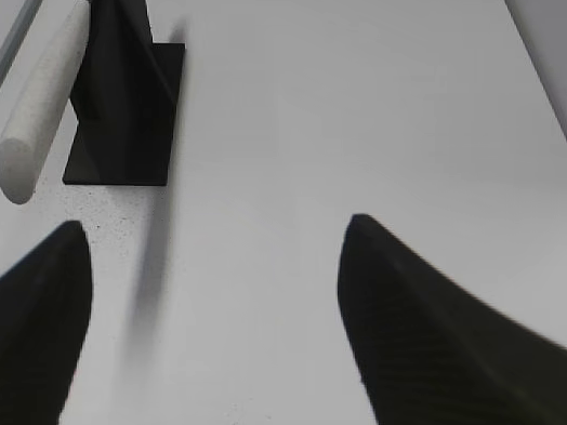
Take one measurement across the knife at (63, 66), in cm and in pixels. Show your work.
Real size ≈ 2.0 cm
Opposite edges: (40, 57), (77, 72)
Apparent size = √((77 - 40)² + (72 - 57)²) = 40 px
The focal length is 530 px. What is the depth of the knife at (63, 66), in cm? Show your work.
Distance from the camera = focal length · real size / apparent size = 530 · 2.0 / 40 = 26.5 cm
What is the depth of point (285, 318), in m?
0.328
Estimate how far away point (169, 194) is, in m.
0.387
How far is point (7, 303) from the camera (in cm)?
8.5
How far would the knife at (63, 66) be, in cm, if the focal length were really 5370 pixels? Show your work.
Distance from the camera = focal length · real size / apparent size = 5370 · 2.0 / 40 = 268.5 cm
